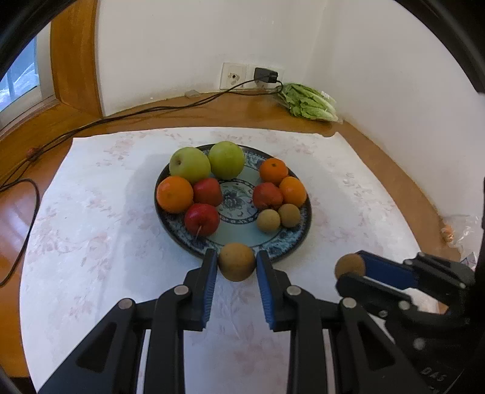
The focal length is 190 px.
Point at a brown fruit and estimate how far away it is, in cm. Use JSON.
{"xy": [236, 262], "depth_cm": 11.4}
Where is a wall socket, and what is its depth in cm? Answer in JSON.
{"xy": [235, 73], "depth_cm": 44.5}
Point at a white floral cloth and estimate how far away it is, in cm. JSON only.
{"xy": [100, 246], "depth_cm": 14.7}
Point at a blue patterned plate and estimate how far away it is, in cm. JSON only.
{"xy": [238, 212], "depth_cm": 20.1}
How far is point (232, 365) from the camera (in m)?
0.109
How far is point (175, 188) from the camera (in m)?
0.159
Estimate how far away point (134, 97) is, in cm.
33.6
